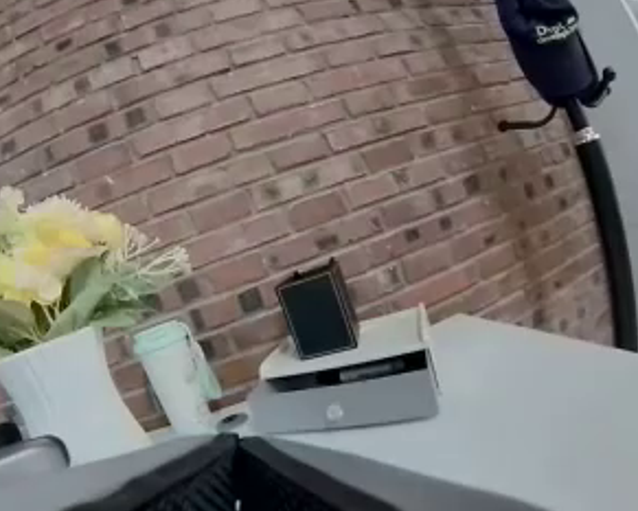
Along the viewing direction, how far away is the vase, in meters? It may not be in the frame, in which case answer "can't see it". 0.149 metres
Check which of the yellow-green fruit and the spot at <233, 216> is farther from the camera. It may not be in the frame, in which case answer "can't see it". can't see it
